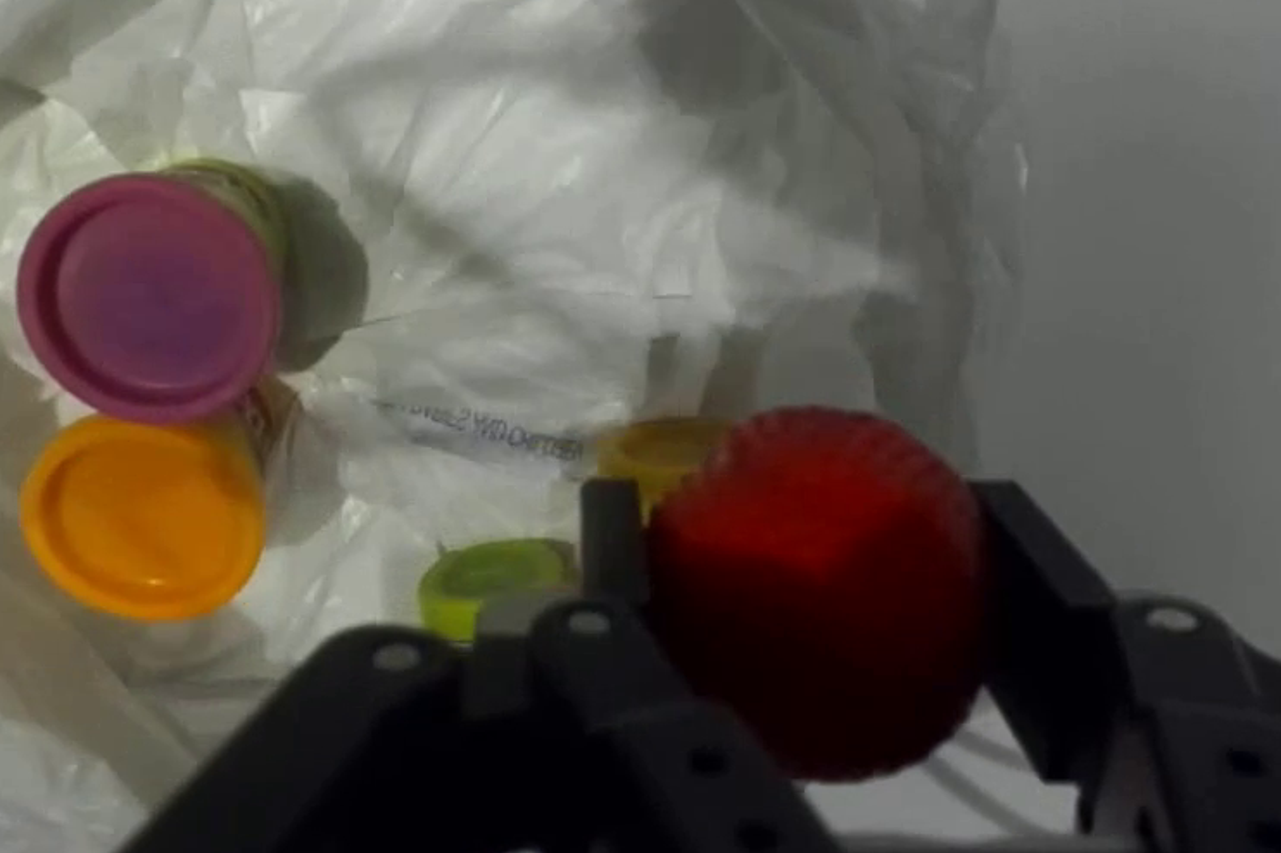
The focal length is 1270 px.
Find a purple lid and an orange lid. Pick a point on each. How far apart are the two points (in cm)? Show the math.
Purple lid: at (144, 271), depth ≈ 25.3 cm
Orange lid: at (144, 492), depth ≈ 27.2 cm
Offset in the image plane ≈ 4.6 cm
Depth offset = 27.2 - 25.3 = 1.9 cm
Total distance = √(offset in the image plane² + depth offset²) = √(4.6² + 1.9²) = 5.0 cm
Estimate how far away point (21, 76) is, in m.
0.261
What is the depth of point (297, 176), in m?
0.290
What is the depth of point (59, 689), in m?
0.274
